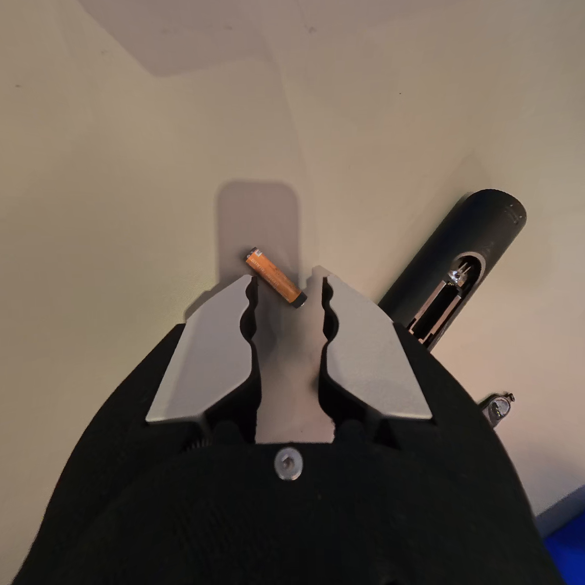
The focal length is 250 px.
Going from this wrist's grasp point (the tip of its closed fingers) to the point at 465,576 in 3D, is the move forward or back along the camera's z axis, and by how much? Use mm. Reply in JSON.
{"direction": "back", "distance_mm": 108}

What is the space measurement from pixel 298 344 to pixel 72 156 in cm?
15.9

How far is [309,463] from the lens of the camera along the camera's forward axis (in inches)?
1.97

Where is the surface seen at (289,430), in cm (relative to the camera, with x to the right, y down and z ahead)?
(-0.2, 8.8, 15.7)

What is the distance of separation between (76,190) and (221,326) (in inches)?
4.48

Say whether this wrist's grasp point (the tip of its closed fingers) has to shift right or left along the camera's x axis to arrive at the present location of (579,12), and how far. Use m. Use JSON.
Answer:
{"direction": "right", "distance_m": 0.216}

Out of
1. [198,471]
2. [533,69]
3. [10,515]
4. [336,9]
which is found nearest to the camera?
[198,471]

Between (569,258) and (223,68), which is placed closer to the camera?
(223,68)

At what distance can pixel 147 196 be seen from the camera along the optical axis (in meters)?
0.134

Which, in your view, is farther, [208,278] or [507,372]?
[507,372]

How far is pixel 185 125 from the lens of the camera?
136 millimetres

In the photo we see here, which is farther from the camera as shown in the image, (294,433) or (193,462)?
(294,433)

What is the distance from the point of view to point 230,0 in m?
0.138

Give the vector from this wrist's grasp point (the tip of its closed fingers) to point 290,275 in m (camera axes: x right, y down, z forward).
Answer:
(0.000, -0.004, 0.007)

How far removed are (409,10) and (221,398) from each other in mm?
248

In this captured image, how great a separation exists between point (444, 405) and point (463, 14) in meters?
0.251

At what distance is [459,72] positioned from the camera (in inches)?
6.59

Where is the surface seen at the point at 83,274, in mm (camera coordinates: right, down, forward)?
(-111, -10, 130)

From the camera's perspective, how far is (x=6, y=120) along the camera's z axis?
0.121 m

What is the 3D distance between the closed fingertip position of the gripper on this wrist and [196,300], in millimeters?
56

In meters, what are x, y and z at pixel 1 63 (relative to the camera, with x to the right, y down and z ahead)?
(-0.141, -0.111, 0.119)

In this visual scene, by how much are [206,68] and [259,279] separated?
0.397ft

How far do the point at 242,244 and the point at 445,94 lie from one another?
171mm

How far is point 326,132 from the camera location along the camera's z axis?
15.2cm

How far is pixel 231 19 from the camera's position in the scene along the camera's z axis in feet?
0.453

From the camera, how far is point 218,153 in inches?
5.53

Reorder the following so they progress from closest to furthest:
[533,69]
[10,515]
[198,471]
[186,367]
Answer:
[198,471], [186,367], [10,515], [533,69]
